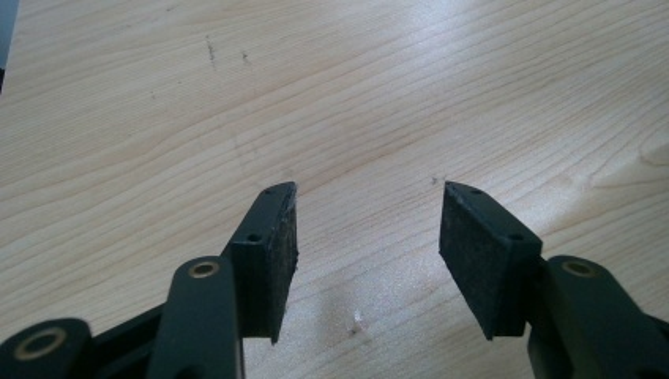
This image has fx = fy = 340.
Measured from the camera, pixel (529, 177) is 154 millimetres away.
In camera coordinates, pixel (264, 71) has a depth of 215 millimetres.
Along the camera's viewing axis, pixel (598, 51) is 186 millimetres out.
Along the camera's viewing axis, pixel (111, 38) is 260 millimetres out.
